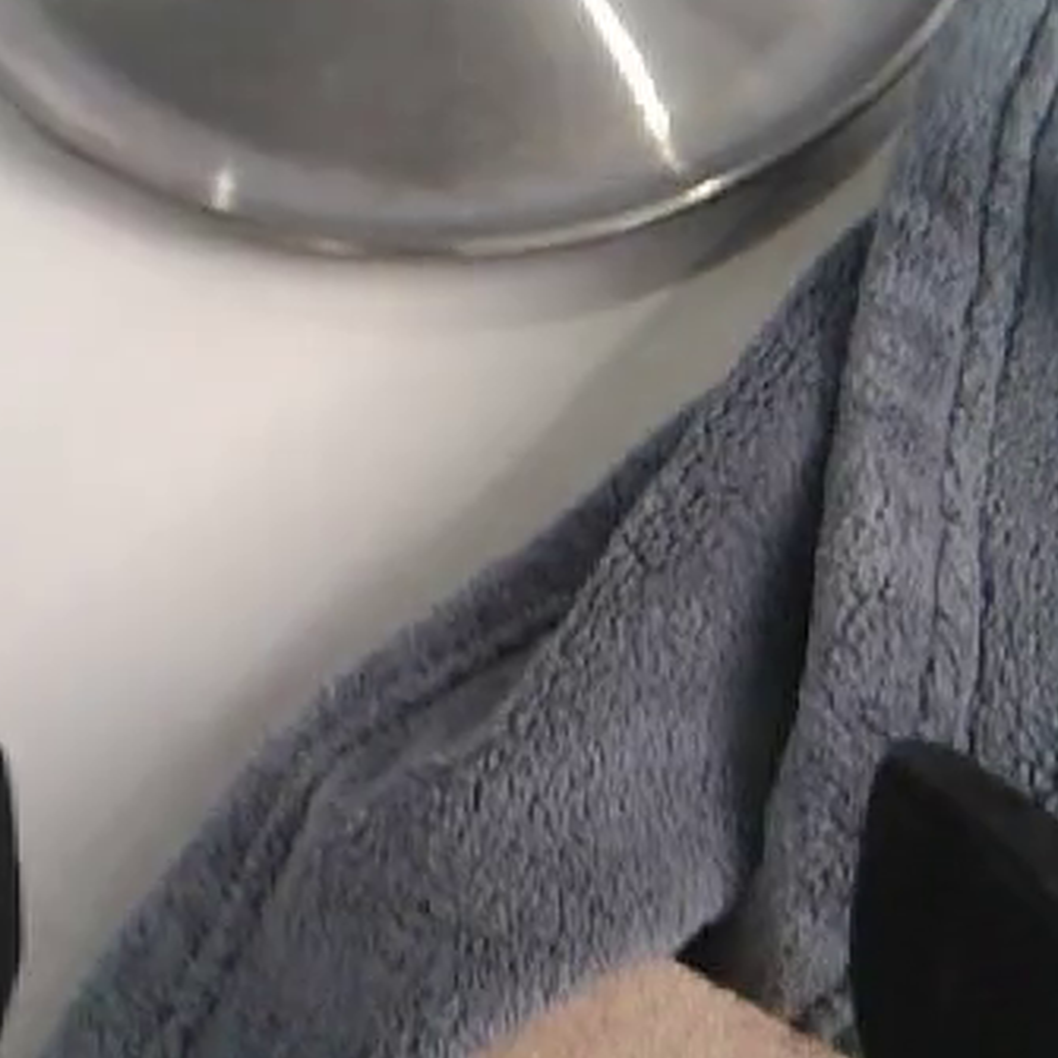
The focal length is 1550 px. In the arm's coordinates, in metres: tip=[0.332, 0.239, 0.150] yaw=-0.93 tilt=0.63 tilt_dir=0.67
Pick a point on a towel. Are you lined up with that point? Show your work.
Towel: at (993, 494)
Spot straight below the gripper: (428, 934)
Gap right in the picture: about 0.084 m
Gap up in the picture: about 0.064 m
Picture right, in the arm's axes = (cos(yaw), sin(yaw)) = (cos(-0.93), sin(-0.93)) = (0.598, -0.802)
Picture up, in the arm's axes = (-sin(yaw), cos(yaw)) = (0.802, 0.598)
Move = gap right * picture right + gap up * picture up = 0.084 * (0.598, -0.802) + 0.064 * (0.802, 0.598) = (0.102, -0.029) m
Target = tip + move = (0.332, 0.239) + (0.102, -0.029) = (0.434, 0.210) m
Distance to move = sqrt(0.102^2 + (-0.029)^2) = 0.106 m
Lined up (within 0.02 m)? 0.106 >= 0.02, so no
